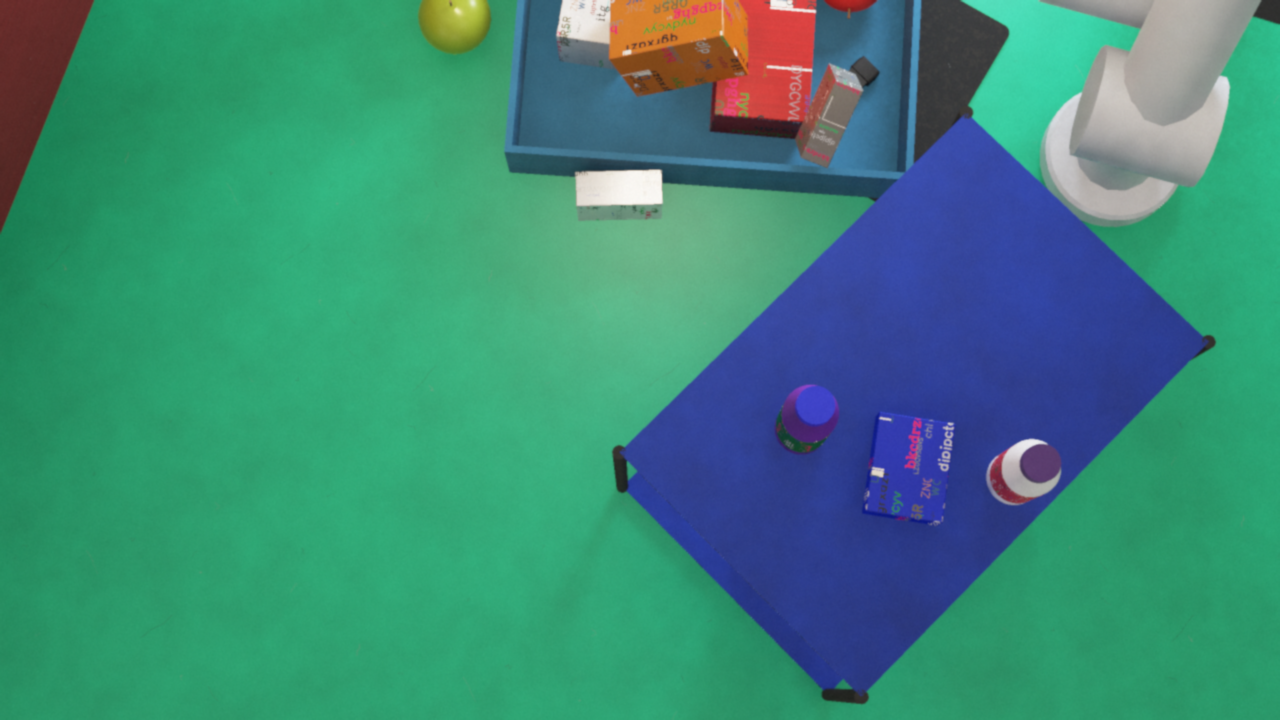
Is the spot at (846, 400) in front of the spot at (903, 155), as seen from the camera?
Yes.

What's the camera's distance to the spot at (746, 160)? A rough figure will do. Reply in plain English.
Its depth is about 1.9 metres.

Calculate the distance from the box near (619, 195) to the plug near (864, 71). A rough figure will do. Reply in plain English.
That's roughly 0.3 metres.

